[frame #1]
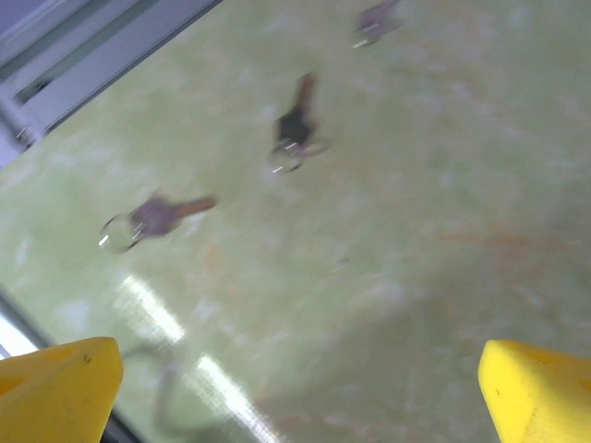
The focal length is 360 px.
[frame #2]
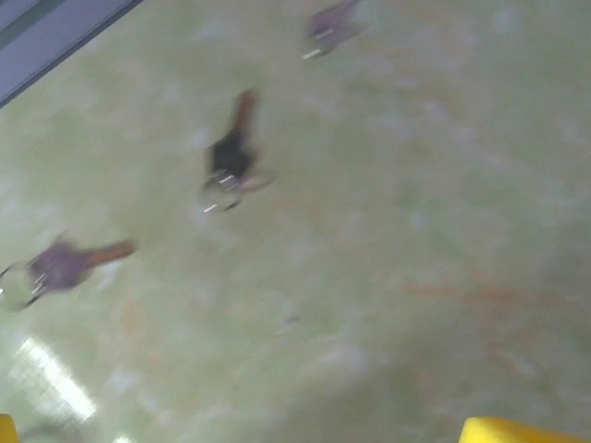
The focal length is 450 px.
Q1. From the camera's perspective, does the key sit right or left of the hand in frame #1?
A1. left

